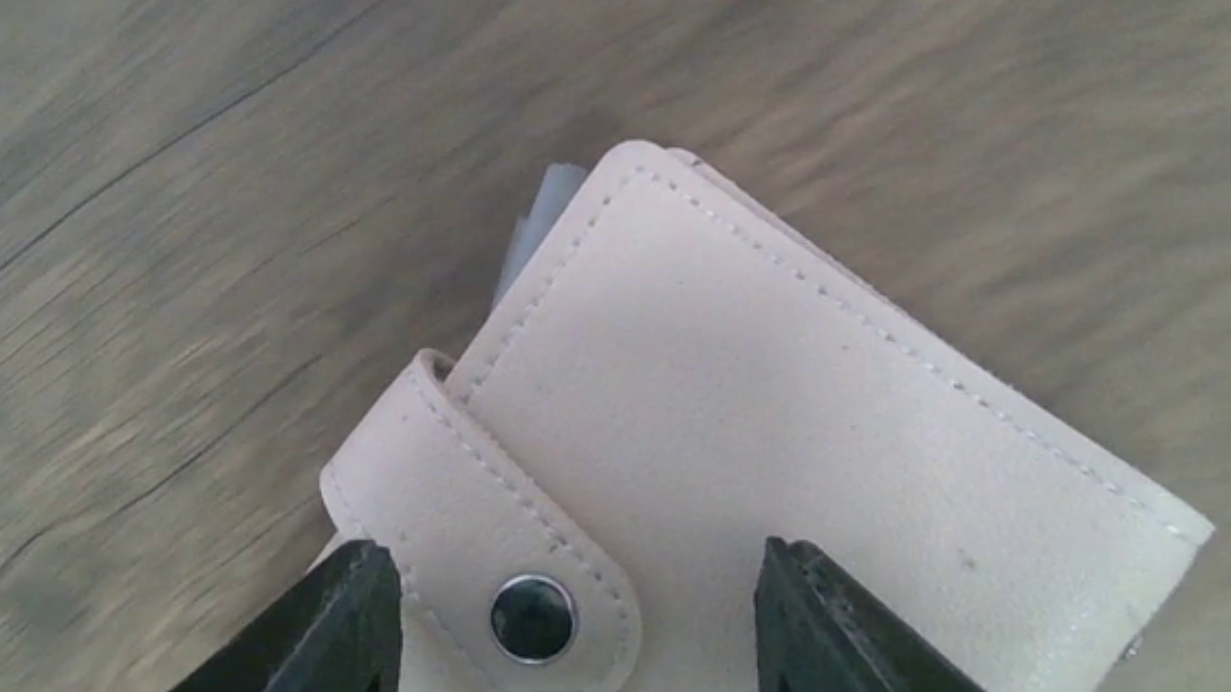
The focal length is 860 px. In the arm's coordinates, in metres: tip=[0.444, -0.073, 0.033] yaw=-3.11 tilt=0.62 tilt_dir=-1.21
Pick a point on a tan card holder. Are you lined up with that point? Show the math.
Tan card holder: at (789, 483)
Spot straight below the gripper: (577, 594)
Offset right in the picture ~ 0.023 m
Offset up in the picture ~ 0.011 m
Picture right, in the arm's axes = (cos(yaw), sin(yaw)) = (cos(-3.11), sin(-3.11)) = (-1.000, -0.032)
Picture up, in the arm's axes = (-sin(yaw), cos(yaw)) = (0.032, -1.000)
Move = offset right * picture right + offset up * picture up = 0.023 * (-1.000, -0.032) + 0.011 * (0.032, -1.000) = (-0.023, -0.012) m
Target = tip + move = (0.444, -0.073) + (-0.023, -0.012) = (0.421, -0.085) m
Length of the move = sqrt((-0.023)**2 + (-0.012)**2) = 0.026 m
Lined up (within 0.02 m)? 0.026 >= 0.02, so no
